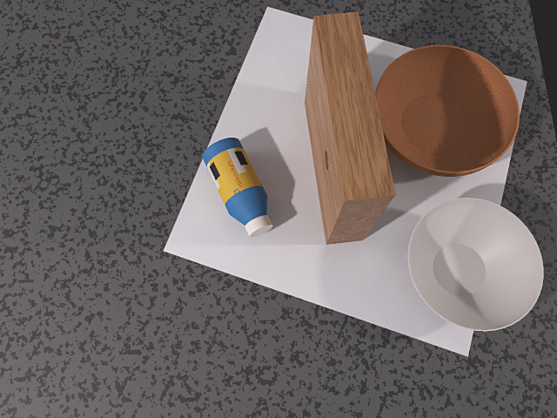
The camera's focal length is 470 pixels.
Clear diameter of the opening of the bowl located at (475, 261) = 14.6 centimetres
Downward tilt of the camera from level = 73 deg
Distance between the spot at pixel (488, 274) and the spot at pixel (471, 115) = 21.0 centimetres
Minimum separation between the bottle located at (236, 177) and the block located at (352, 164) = 6.2 centimetres
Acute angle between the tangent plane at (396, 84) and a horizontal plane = 37 deg
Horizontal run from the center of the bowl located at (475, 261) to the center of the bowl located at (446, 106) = 19.2 centimetres
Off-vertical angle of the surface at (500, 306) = 44 deg
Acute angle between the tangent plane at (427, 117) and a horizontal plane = 0 deg
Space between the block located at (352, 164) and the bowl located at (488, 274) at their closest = 4.5 centimetres
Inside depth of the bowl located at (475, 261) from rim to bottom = 4.8 centimetres
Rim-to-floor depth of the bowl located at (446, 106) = 4.6 centimetres
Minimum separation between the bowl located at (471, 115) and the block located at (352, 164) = 3.2 centimetres
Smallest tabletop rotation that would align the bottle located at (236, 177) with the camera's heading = 26 deg
